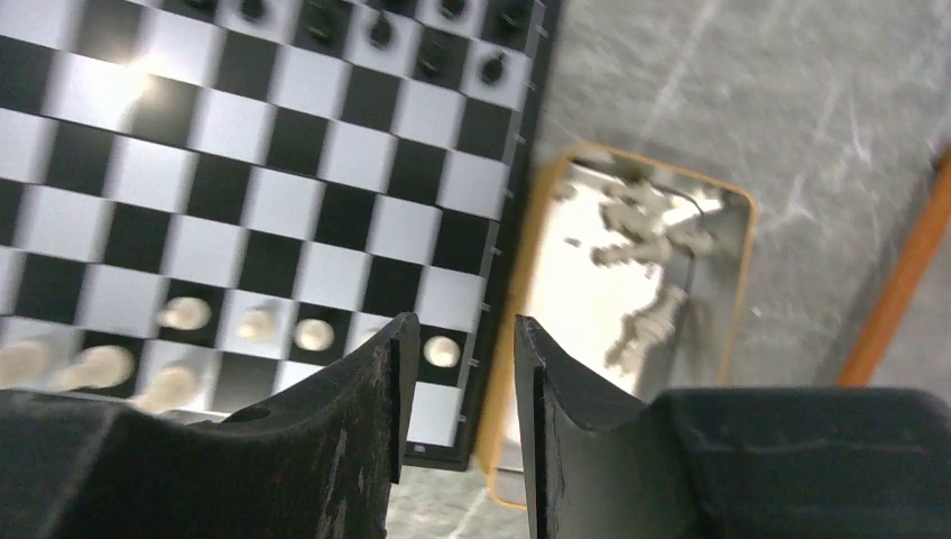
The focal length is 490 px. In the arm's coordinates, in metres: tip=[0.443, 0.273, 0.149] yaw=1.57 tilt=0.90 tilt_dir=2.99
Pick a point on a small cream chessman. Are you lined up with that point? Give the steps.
Small cream chessman: pixel (28, 356)
Where the gripper would land, going straight down: (433, 304)
Error right in the image ≈ -0.188 m
Error up in the image ≈ -0.021 m
Image right, in the arm's axes = (cos(yaw), sin(yaw)) = (cos(1.57), sin(1.57)) = (0.001, 1.000)
Image up, in the arm's axes = (-sin(yaw), cos(yaw)) = (-1.000, 0.001)
Move = error right × image right + error up × image up = -0.188 × (0.001, 1.000) + (-0.021) × (-1.000, 0.001) = (0.021, -0.188) m
Goal = tip + move = (0.443, 0.273) + (0.021, -0.188) = (0.464, 0.085) m
Distance to move = √(0.021² + (-0.188)²) = 0.189 m
Lined up (within 0.02 m)? 0.189 ≥ 0.02, so no
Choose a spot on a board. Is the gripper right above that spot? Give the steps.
Board: pixel (259, 162)
Where the gripper would land, going straight down: (433, 304)
Error right in the image ≈ -0.090 m
Error up in the image ≈ 0.074 m
Image right, in the arm's axes = (cos(yaw), sin(yaw)) = (cos(1.57), sin(1.57)) = (0.001, 1.000)
Image up, in the arm's axes = (-sin(yaw), cos(yaw)) = (-1.000, 0.001)
Move = error right × image right + error up × image up = -0.090 × (0.001, 1.000) + 0.074 × (-1.000, 0.001) = (-0.074, -0.090) m
Goal = tip + move = (0.443, 0.273) + (-0.074, -0.090) = (0.369, 0.183) m
Distance to move = √((-0.074)² + (-0.090)²) = 0.117 m
Lined up (within 0.02 m)? 0.117 ≥ 0.02, so no
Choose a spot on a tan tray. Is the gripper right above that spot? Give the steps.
Tan tray: pixel (582, 322)
Where the gripper would land, going straight down: (433, 304)
Error right in the image ≈ 0.093 m
Error up in the image ≈ -0.013 m
Image right, in the arm's axes = (cos(yaw), sin(yaw)) = (cos(1.57), sin(1.57)) = (0.001, 1.000)
Image up, in the arm's axes = (-sin(yaw), cos(yaw)) = (-1.000, 0.001)
Move = error right × image right + error up × image up = 0.093 × (0.001, 1.000) + (-0.013) × (-1.000, 0.001) = (0.013, 0.093) m
Goal = tip + move = (0.443, 0.273) + (0.013, 0.093) = (0.456, 0.366) m
Distance to move = √(0.013² + 0.093²) = 0.094 m
Lined up (within 0.02 m)? 0.094 ≥ 0.02, so no
